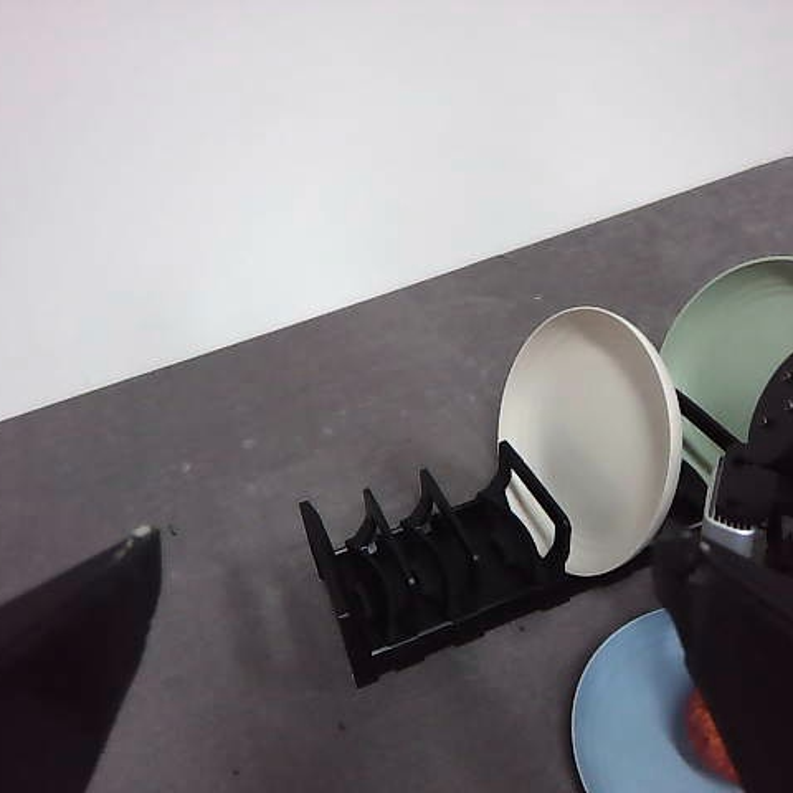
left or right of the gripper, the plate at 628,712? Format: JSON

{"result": "right"}

